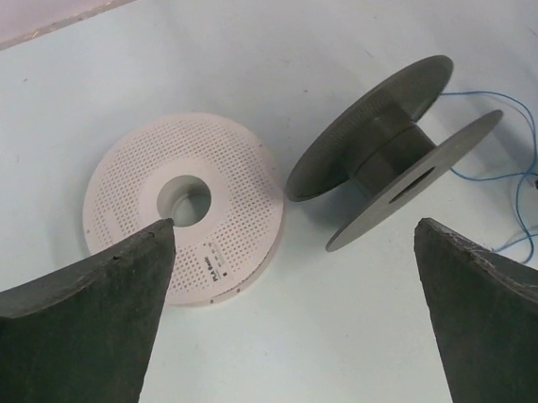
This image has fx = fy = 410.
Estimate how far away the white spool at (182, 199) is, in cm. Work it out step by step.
Physical size ~ 20.3 cm
Endpoints: (109, 152), (271, 257)
Size in pixels = sqrt((271 - 109)**2 + (257 - 152)**2) = 193 px
Depth = focal length * physical size / size in pixels = 410 * 20.3 / 193 = 43.1 cm
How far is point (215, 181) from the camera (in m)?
0.415
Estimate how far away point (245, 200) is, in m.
0.408
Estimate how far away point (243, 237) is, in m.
0.395
